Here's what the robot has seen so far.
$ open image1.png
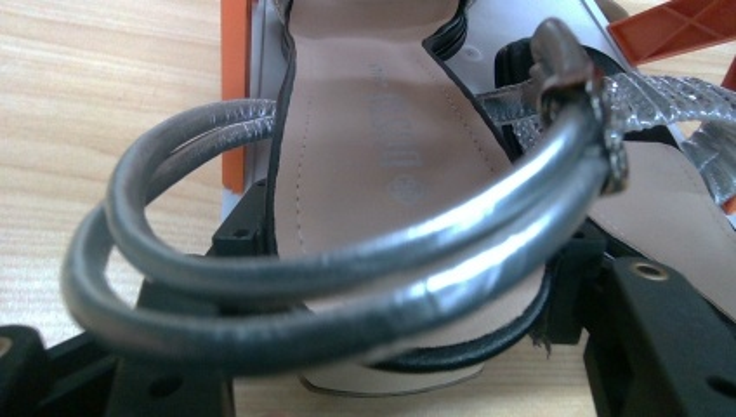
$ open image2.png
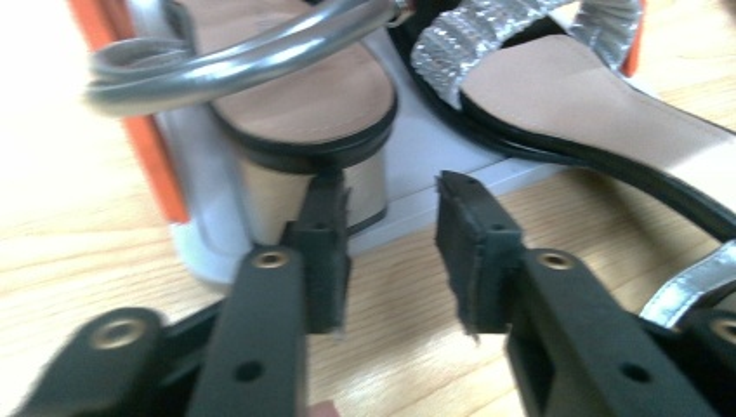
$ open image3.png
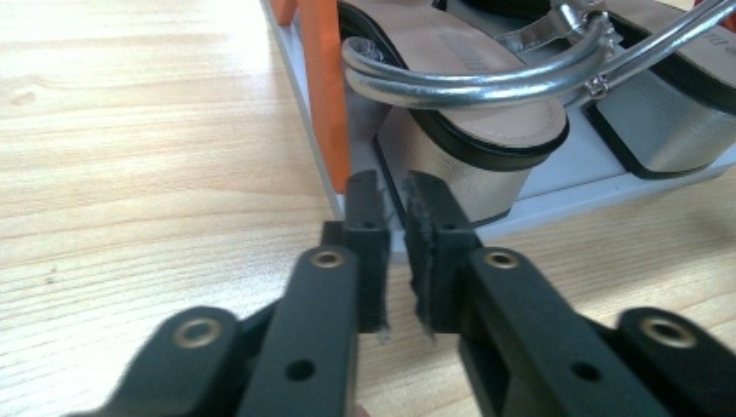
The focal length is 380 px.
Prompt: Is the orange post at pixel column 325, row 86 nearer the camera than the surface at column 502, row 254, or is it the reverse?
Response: surface at column 502, row 254

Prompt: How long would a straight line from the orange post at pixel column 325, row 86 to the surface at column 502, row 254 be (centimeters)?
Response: 9.0

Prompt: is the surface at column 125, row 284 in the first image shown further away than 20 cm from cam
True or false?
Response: false

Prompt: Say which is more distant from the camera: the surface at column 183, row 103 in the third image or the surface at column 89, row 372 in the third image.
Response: surface at column 183, row 103 in the third image

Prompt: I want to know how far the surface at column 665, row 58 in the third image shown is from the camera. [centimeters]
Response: 15.8

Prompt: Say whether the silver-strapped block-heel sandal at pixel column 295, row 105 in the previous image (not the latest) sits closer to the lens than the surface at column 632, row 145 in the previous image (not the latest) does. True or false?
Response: true

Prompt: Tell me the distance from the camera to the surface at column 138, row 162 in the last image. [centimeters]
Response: 16.0

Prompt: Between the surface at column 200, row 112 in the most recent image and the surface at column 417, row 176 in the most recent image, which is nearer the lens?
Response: surface at column 417, row 176 in the most recent image

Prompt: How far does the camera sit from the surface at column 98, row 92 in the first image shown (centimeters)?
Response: 14.9

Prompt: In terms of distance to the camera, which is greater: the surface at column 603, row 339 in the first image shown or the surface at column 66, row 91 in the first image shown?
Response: surface at column 66, row 91 in the first image shown

